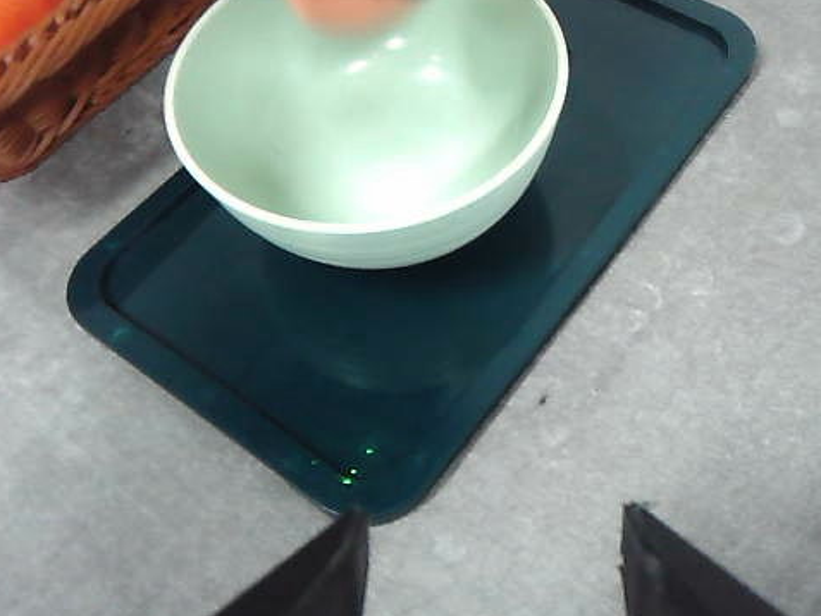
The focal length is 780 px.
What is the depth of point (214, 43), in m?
0.271
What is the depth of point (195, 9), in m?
0.345
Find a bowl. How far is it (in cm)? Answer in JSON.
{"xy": [367, 104], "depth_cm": 31.2}
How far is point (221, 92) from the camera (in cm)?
27.6
